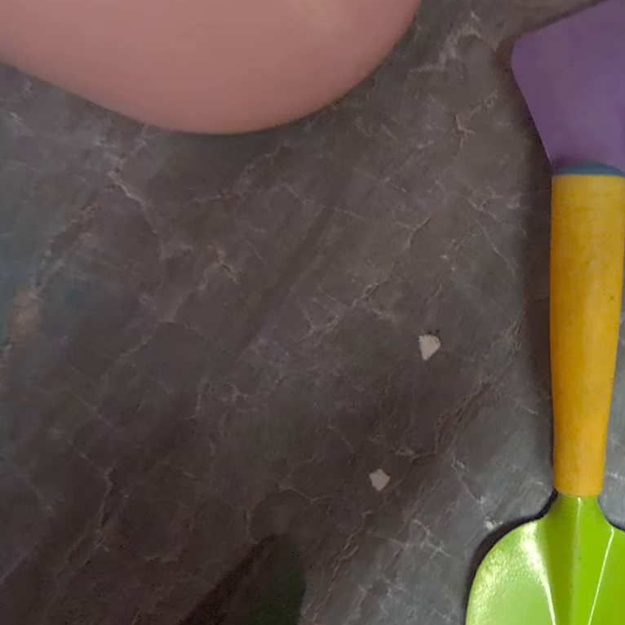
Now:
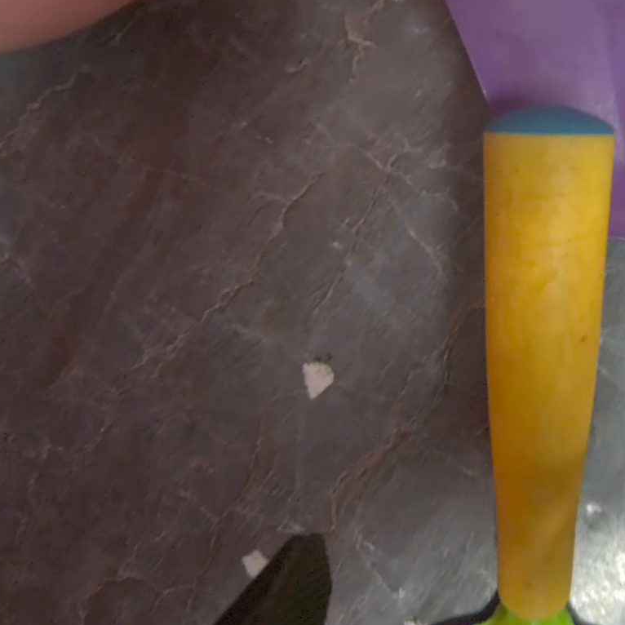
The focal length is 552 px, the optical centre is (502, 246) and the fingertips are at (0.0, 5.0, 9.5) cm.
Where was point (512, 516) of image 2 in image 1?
[565, 422]
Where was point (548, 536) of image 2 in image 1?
[590, 433]
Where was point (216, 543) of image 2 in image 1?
[351, 463]
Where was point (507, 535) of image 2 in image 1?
[561, 439]
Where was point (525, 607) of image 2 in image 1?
[574, 487]
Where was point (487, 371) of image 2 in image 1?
[550, 323]
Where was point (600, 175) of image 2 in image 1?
[622, 199]
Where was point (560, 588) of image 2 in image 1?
[597, 475]
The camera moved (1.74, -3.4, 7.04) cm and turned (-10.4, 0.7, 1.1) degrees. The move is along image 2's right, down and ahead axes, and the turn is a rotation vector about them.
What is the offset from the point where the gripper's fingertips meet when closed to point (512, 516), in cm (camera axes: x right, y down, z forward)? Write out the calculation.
Match in image 1: (565, 422)
Lens distortion: small
Corrected for the turn = (565, 422) rotated by (10.4, -0.7, -1.1) degrees = (558, 315)
Disparity in y = 315 - 516 = -201 px
Pixels from centre = 315 - 246 = 69 px
Depth = (focal length × move down - pixels from centre × move ahead) / disparity = (552 × (-3.4) - 69 × 7.04) / (-201) = (-1876.8 - 485.76) / (-201) = -2362.56 / (-201) = 11.8 cm
Right of the camera ≈ 0.2 cm
Down from the camera ≈ 5.4 cm
Offset = (right, down, depth) - fingertips = (0.2, 5.4, 11.8) - (0.0, 5.0, 9.5) = (0.2, 0.4, 2.3) cm
Between the fingers? no
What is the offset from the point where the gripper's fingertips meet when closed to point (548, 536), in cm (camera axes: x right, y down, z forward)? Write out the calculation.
Match in image 1: (590, 433)
Lens distortion: small
Corrected for the turn = (590, 433) rotated by (10.4, -0.7, -1.1) degrees = (582, 325)
Disparity in y = 325 - 536 = -211 px
Pixels from centre = 325 - 246 = 79 px
Depth = (focal length × move down - pixels from centre × move ahead) / disparity = (552 × (-3.4) - 79 × 7.04) / (-211) = (-1876.8 - 556.16) / (-211) = -2432.96 / (-211) = 11.5 cm
Right of the camera ≈ 1.0 cm
Down from the camera ≈ 5.7 cm
Offset = (right, down, depth) - fingertips = (1.0, 5.7, 11.5) - (0.0, 5.0, 9.5) = (1.0, 0.7, 2.0) cm
Between the fingers? no
